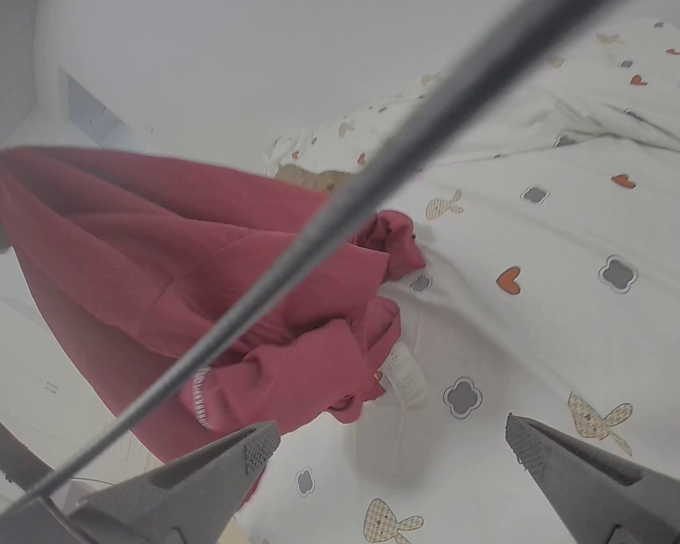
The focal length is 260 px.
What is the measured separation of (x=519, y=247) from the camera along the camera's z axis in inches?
12.19

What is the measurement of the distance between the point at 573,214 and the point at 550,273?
0.354 feet

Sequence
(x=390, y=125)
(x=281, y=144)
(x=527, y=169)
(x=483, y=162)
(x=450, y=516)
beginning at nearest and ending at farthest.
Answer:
(x=450, y=516) < (x=527, y=169) < (x=483, y=162) < (x=390, y=125) < (x=281, y=144)

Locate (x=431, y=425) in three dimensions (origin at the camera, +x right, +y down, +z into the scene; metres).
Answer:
(0.104, 0.185, 0.265)

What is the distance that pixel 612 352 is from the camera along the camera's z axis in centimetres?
16.4

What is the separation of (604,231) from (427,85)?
2.552ft

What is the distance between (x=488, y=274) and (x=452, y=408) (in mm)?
190

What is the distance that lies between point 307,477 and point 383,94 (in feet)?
4.059

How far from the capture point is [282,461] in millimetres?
386

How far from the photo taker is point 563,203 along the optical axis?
291 mm

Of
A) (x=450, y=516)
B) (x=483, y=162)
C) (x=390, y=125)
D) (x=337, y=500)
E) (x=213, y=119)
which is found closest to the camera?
(x=450, y=516)

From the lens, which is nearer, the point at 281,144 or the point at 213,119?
the point at 281,144

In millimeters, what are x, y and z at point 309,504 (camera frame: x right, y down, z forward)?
(-65, 347, 307)

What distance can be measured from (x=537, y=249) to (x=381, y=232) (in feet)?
0.835

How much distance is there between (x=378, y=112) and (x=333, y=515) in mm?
1017

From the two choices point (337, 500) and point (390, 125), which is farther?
point (390, 125)

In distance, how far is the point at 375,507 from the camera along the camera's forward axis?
0.807 feet

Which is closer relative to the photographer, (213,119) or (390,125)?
(390,125)

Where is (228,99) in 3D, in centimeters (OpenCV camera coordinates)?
(-60.7, -89.1, 120.8)

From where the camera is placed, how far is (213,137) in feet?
4.912

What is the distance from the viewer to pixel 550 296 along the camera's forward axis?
24.5cm

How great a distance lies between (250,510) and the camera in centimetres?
37.1

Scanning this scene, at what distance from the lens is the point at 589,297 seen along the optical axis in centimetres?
20.9
